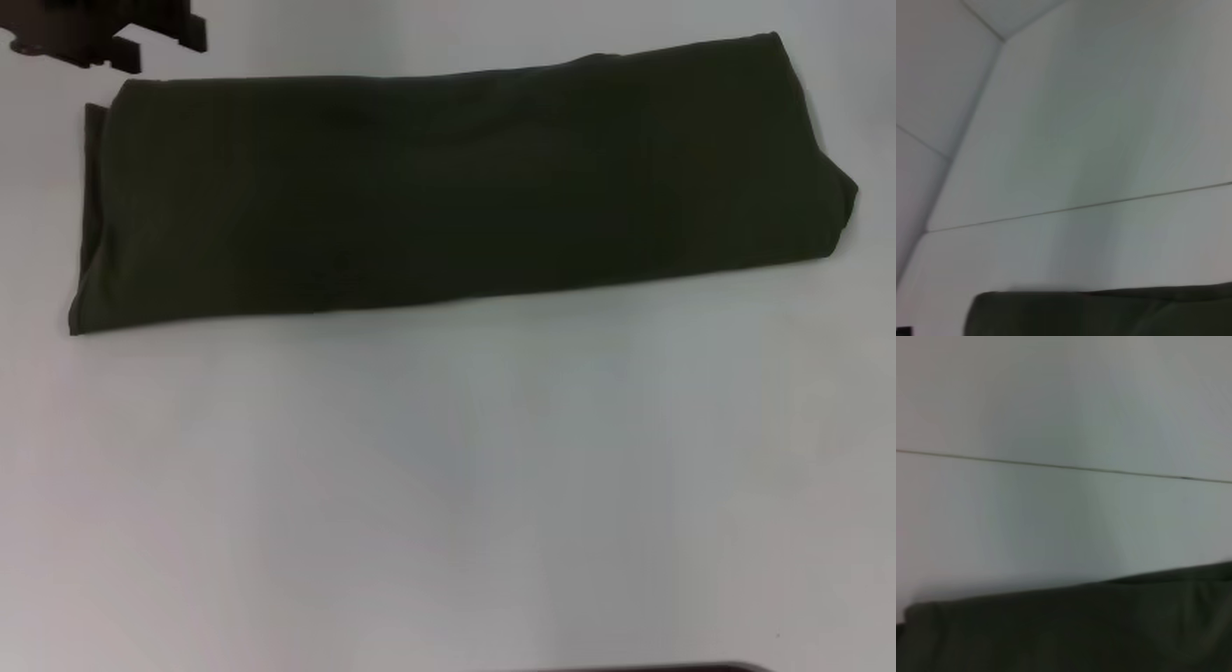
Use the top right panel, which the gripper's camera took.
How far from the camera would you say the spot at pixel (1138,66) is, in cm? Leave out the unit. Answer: 66.3
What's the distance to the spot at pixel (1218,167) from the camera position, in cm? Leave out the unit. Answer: 45.5
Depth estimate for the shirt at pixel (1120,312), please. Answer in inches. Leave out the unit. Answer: 17.5
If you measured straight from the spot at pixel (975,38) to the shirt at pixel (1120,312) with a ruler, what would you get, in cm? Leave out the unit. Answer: 89.1
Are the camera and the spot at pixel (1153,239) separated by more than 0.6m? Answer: No.
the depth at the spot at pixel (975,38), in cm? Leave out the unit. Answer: 112.8
